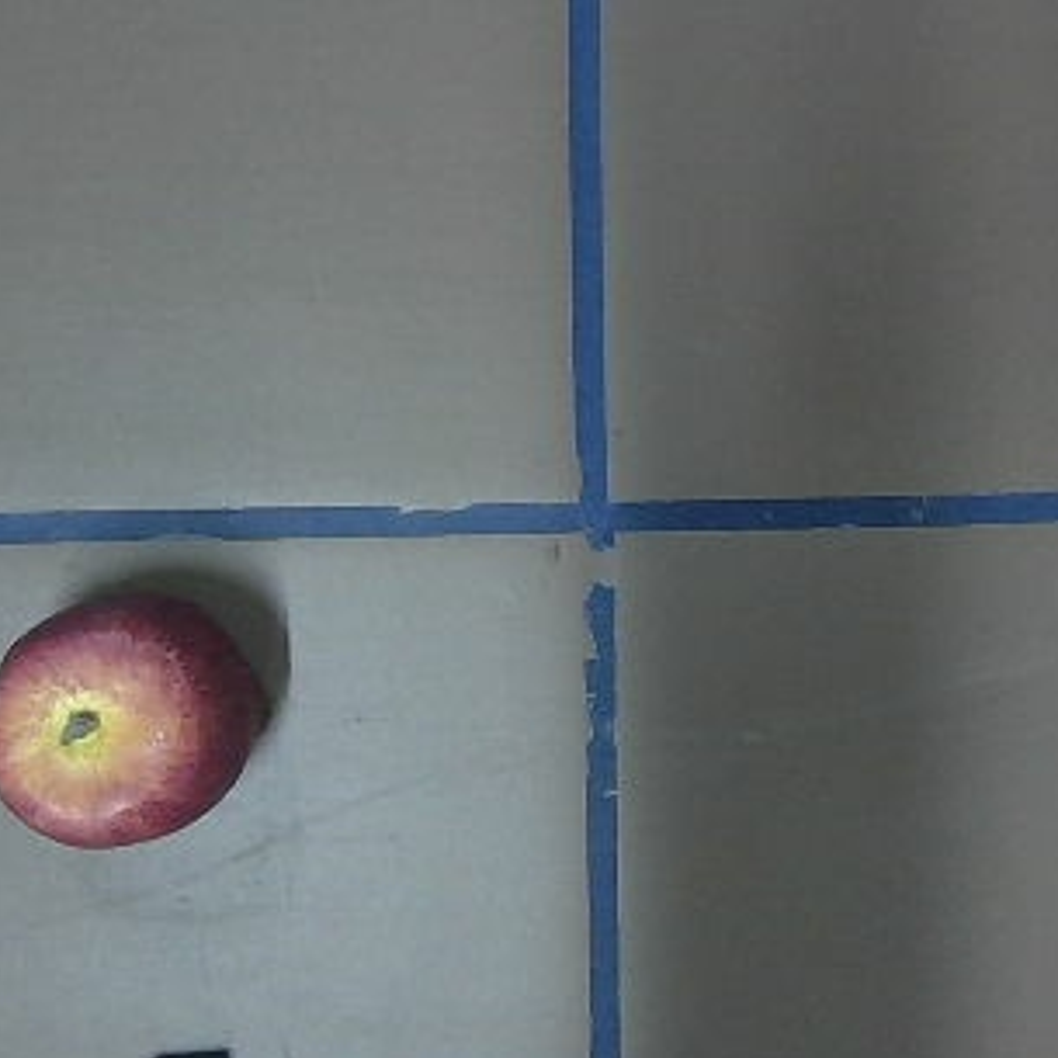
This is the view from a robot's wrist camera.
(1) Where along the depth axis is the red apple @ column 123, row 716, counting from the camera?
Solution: roughly 45.8 cm
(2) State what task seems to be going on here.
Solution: It looks like a pick-and-place task with a piece of fruit on a surface marked into sections.
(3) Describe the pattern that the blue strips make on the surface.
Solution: The blue strips cross to divide the surface into four sections, with a small gap just below the crossing.
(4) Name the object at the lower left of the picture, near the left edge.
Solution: A red and yellow apple
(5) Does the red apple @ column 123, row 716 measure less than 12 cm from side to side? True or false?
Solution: true
